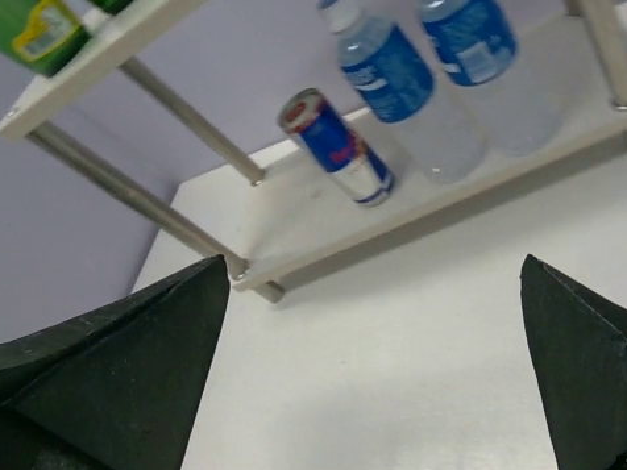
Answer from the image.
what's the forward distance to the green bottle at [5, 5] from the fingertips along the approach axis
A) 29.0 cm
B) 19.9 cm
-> A
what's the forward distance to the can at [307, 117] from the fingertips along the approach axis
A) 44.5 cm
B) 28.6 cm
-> B
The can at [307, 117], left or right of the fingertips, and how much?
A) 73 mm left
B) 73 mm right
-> A
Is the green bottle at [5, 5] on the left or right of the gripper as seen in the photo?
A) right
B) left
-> B
